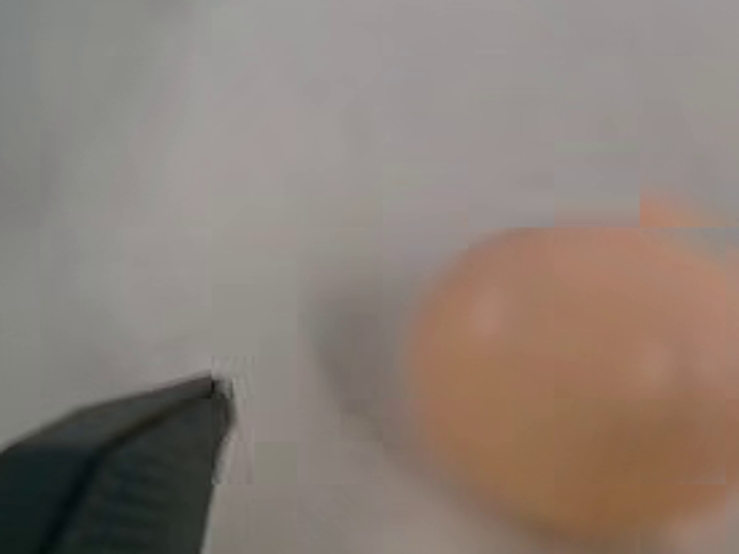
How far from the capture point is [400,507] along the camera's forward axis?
159 millimetres

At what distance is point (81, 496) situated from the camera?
0.07 metres

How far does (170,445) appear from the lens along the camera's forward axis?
0.293ft

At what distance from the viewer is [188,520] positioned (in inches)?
3.65

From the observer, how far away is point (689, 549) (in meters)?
0.15
